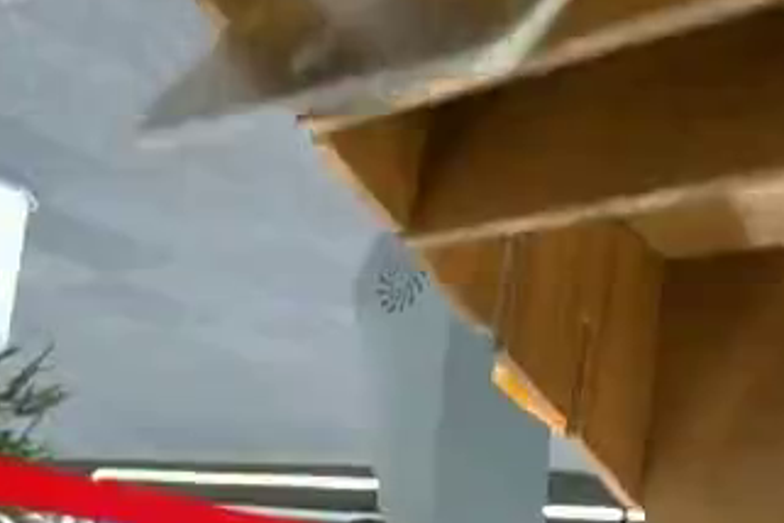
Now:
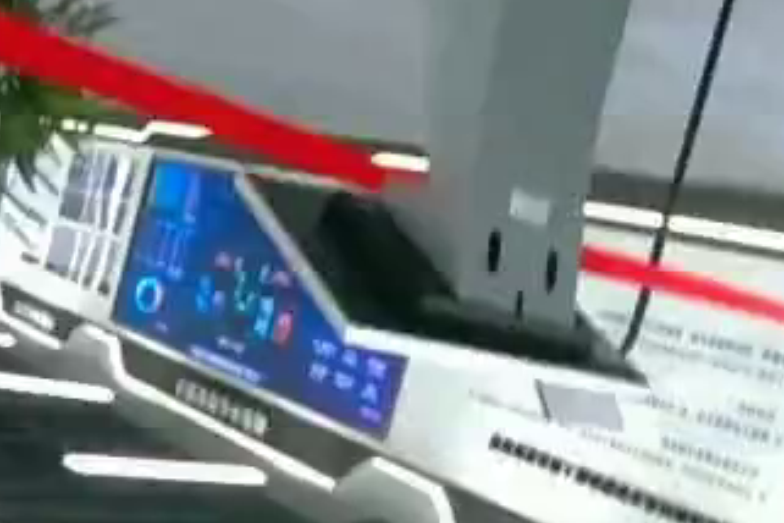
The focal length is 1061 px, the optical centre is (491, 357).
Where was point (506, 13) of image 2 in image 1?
[448, 391]
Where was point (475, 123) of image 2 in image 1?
[430, 498]
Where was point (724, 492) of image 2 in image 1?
out of view
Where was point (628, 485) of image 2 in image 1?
out of view
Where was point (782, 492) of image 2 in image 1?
out of view
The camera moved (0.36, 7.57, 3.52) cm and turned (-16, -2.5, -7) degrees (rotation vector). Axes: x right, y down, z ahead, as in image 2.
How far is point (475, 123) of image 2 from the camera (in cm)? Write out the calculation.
Same point in image 1: (430, 498)
Lens distortion: small
With the camera's turn undone = (430, 498) rotated by (16, 2.5, 7) degrees = (478, 195)
Disparity in y = 195 − 123 = 72 px
Pixels from centre = 195 − 357 = -162 px
Depth = (focal length × move down − pixels from centre × move ahead) / disparity = (1061 × 7.57 − (-162) × 3.52) / 72 = (8031.77 − (-570.24)) / 72 = 8602.01 / 72 = 119.5 cm
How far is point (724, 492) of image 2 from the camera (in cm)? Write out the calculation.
Same point in image 1: out of view, so can't triangulate
Estimated depth ≈ 513.3 cm
